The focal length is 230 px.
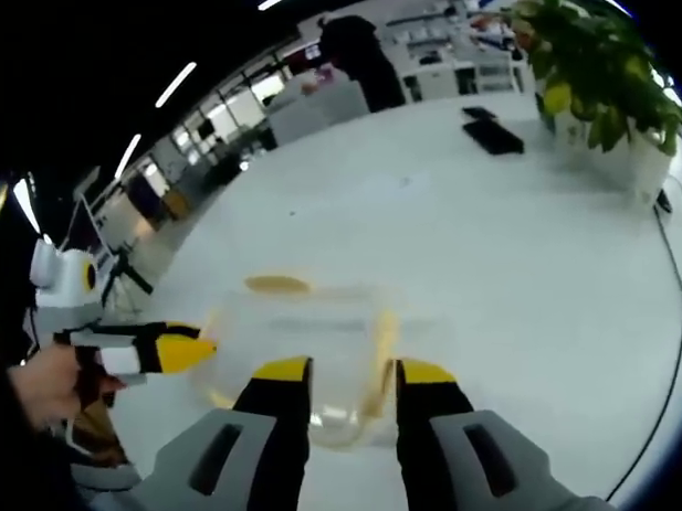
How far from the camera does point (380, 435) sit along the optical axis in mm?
140

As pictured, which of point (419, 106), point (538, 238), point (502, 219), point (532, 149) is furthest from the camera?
point (419, 106)

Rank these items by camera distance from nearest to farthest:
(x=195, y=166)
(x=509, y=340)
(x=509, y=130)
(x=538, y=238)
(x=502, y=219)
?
(x=509, y=340) < (x=538, y=238) < (x=502, y=219) < (x=509, y=130) < (x=195, y=166)

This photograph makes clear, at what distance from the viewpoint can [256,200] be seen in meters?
0.57

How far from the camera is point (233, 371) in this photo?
0.23 m

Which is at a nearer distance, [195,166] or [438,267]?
[438,267]

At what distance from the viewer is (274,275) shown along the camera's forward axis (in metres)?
0.32

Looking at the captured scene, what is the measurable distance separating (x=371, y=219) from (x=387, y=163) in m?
0.17

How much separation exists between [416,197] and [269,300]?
0.25 metres

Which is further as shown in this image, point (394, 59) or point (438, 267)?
point (394, 59)

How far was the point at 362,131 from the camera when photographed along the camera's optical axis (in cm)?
62.5

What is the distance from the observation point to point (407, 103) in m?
2.09

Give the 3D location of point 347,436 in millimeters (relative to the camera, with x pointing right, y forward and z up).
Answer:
(4, 148, -146)

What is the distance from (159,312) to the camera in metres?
0.42

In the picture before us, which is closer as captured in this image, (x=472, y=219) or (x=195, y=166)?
(x=472, y=219)

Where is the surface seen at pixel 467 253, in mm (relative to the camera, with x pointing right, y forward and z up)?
(130, 219, 3)

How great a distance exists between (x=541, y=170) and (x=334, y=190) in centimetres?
36.5

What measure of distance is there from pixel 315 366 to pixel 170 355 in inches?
5.17

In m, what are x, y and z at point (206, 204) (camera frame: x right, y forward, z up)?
(-2.664, 4.018, 1.002)

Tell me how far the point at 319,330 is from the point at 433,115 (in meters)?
0.63

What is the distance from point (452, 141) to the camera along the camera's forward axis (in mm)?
393

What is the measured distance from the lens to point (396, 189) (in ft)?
1.14

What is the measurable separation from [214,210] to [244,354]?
2.059 ft
